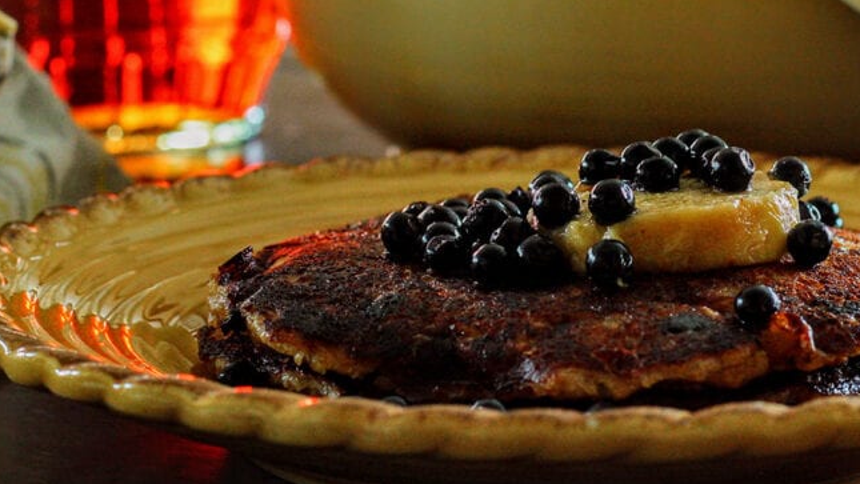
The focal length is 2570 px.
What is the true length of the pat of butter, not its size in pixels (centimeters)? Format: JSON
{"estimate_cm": 4.7}

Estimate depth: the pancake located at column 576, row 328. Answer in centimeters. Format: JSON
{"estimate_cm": 46.5}

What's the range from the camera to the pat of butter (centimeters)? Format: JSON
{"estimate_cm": 49.3}

